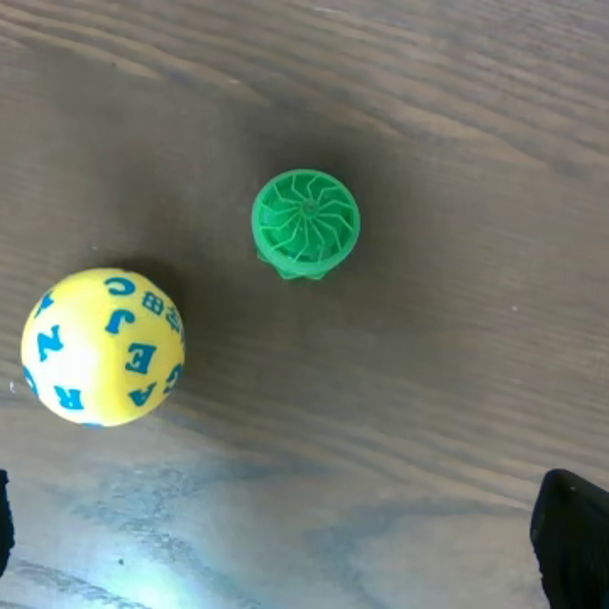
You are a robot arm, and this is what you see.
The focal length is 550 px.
Query: To tow the yellow ball toward the nearer side edge of the picture, do you pull it right?
Result: no
Query: From the camera's own point of view, is the yellow ball toward its left or right?
Result: left
